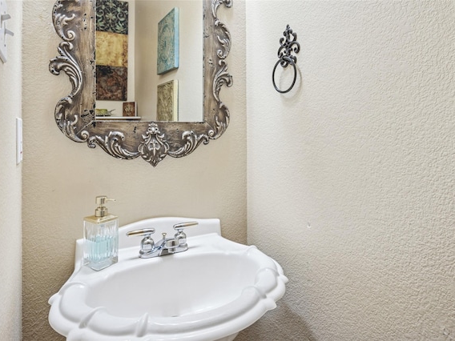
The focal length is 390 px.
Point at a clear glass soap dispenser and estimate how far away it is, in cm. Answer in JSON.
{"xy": [101, 237], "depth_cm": 106.9}
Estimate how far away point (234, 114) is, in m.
1.39
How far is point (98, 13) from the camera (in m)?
1.18
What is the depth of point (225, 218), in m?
1.39
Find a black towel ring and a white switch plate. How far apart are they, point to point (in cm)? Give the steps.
Black towel ring: at (287, 56), depth ≈ 119.0 cm
White switch plate: at (19, 140), depth ≈ 99.1 cm
Difference in the image plane ≈ 75.2 cm
Depth difference = 119.0 - 99.1 = 19.9 cm
Distance = √(difference in the image plane² + depth difference²) = √(75.2² + 19.9²) = 77.8 cm
